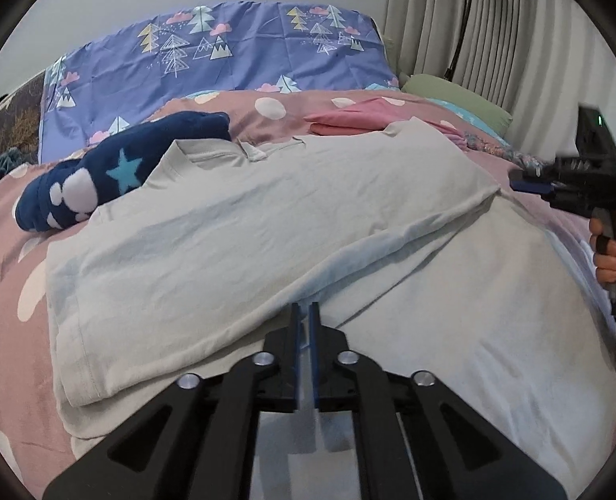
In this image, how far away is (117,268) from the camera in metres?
0.131

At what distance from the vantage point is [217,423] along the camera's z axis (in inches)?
1.90

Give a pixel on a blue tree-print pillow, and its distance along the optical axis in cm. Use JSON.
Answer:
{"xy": [229, 50], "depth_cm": 61.3}

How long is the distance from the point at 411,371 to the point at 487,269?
0.340ft

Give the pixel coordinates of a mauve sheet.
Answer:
(14, 213)

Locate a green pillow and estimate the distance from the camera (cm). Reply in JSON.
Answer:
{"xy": [456, 97], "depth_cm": 76.2}

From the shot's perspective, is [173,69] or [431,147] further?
[173,69]

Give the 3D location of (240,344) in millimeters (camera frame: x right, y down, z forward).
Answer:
(-34, 47, 113)

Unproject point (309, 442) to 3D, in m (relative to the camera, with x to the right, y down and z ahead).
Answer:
(0.001, 0.082, 0.081)

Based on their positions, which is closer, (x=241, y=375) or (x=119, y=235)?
(x=241, y=375)

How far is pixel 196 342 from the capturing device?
107 mm

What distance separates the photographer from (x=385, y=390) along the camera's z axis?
61 millimetres

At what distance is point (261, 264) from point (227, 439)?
0.354ft

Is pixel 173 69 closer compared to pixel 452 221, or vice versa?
pixel 452 221

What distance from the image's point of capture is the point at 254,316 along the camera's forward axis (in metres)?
0.117

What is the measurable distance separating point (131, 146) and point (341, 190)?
0.245m

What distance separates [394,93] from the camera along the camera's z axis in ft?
2.113

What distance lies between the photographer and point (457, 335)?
0.115 metres

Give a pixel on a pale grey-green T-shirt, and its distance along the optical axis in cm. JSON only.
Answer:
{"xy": [269, 213], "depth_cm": 17.4}

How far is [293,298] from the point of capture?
0.126 metres

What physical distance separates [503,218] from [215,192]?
10.50 inches
